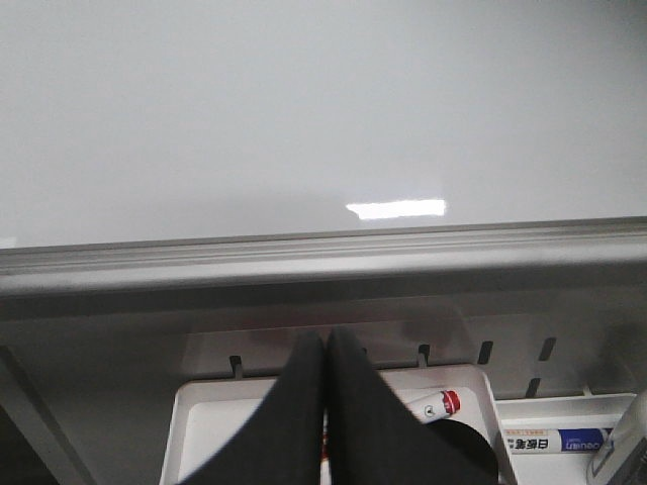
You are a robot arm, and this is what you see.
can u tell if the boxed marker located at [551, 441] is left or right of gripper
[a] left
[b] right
b
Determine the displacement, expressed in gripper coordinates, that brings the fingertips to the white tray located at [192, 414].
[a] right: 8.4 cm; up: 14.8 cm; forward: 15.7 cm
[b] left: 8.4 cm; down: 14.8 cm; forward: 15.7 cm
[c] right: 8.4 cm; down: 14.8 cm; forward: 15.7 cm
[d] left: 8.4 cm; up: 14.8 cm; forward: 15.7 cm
b
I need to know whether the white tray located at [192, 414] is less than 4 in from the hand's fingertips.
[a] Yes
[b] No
b
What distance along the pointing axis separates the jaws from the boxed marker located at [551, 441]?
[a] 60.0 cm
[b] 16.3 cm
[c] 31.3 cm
b
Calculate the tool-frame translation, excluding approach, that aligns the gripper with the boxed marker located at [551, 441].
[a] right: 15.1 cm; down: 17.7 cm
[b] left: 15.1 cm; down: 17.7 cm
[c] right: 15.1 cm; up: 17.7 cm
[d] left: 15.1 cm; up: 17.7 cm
a
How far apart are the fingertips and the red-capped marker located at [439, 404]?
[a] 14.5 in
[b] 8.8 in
b
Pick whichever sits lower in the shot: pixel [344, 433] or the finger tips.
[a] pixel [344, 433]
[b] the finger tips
a
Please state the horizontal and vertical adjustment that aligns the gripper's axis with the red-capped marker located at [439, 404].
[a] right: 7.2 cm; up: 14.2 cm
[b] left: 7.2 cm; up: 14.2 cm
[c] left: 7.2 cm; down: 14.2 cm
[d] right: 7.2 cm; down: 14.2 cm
d
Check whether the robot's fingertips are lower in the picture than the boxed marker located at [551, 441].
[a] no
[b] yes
a
